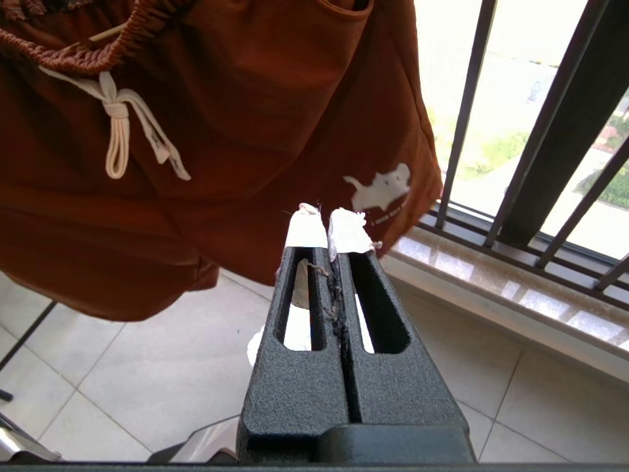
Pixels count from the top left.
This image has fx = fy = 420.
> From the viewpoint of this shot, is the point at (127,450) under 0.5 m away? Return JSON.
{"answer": false}
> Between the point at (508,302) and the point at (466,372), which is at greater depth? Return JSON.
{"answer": "point at (466,372)"}
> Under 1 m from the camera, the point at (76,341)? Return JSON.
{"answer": false}
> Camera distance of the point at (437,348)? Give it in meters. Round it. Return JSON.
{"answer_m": 1.4}
